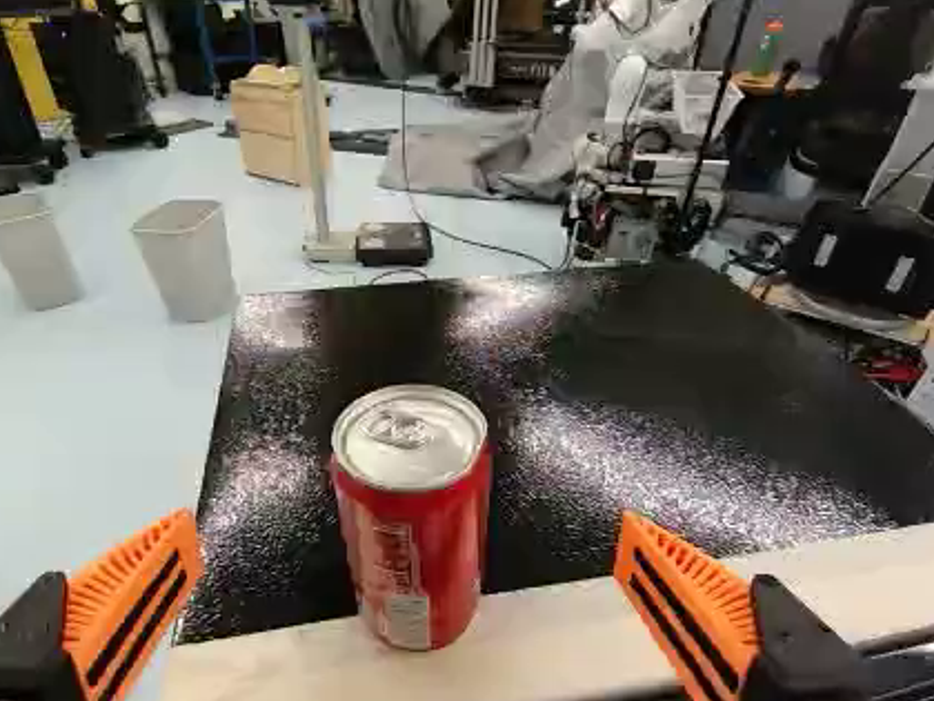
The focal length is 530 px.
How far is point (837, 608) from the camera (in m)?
0.243
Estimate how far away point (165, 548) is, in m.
0.155
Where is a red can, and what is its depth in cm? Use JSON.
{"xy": [408, 443], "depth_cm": 18.2}
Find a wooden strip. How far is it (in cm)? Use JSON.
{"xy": [250, 699], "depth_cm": 21.5}
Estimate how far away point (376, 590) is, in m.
0.207
